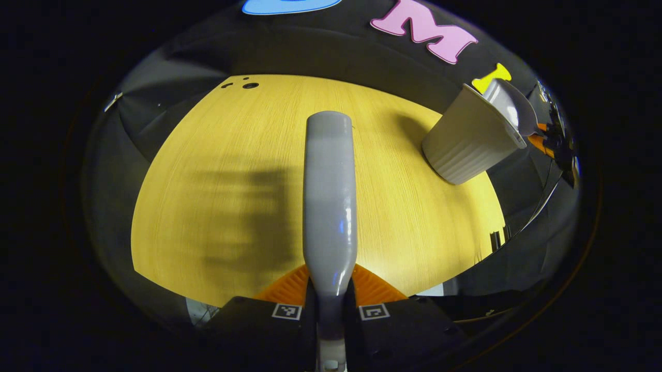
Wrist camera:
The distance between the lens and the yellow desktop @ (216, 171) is 242 millimetres.
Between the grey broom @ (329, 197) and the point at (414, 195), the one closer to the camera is the grey broom @ (329, 197).
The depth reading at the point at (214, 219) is 204 millimetres.
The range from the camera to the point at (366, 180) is 312 millimetres.
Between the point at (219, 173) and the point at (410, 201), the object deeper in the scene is the point at (410, 201).
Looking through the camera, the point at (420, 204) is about 316 millimetres away.
